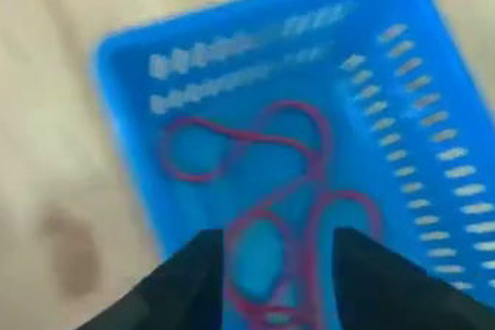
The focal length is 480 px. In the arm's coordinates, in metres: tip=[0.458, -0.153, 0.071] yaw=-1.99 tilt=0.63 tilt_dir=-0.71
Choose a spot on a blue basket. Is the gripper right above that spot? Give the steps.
Blue basket: pixel (413, 89)
Going straight down, the gripper lands at: (225, 269)
Gap right in the image ≈ 0.064 m
Gap up in the image ≈ 0.063 m
Image right, in the arm's axes = (cos(yaw), sin(yaw)) = (cos(-1.99), sin(-1.99)) = (-0.407, -0.913)
Image up, in the arm's axes = (-sin(yaw), cos(yaw)) = (0.913, -0.407)
Move = gap right × image right + gap up × image up = 0.064 × (-0.407, -0.913) + 0.063 × (0.913, -0.407) = (0.031, -0.084) m
Goal = tip + move = (0.458, -0.153) + (0.031, -0.084) = (0.489, -0.237) m
Distance to move = √(0.031² + (-0.084)²) = 0.090 m
Lined up (within 0.02 m)? 0.090 ≥ 0.02, so no
